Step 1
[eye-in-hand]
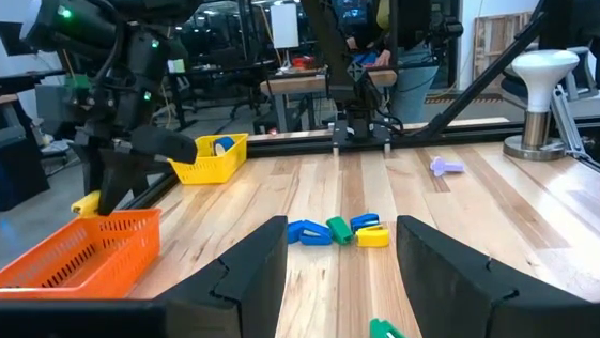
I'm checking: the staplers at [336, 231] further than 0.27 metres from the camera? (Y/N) Y
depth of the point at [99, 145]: 0.38 metres
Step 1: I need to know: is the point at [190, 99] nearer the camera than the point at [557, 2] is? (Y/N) N
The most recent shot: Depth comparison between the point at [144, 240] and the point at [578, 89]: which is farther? the point at [578, 89]
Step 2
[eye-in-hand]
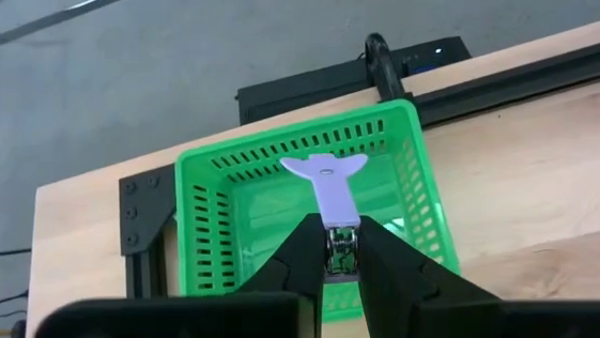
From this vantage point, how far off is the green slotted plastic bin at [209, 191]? 0.24 metres
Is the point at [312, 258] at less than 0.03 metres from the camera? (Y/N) N
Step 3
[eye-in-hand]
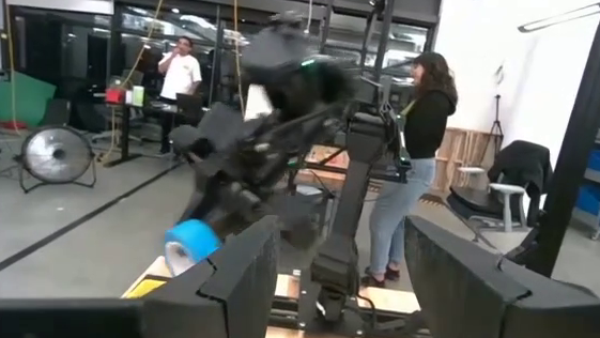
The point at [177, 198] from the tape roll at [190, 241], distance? 3.49 metres
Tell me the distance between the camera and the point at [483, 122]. 4.23 metres
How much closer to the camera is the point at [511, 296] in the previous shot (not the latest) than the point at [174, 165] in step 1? 0.44 metres
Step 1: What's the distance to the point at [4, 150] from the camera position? 2.91 metres
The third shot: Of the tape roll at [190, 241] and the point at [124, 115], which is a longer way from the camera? the point at [124, 115]
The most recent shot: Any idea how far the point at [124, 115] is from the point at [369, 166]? 4.35 metres
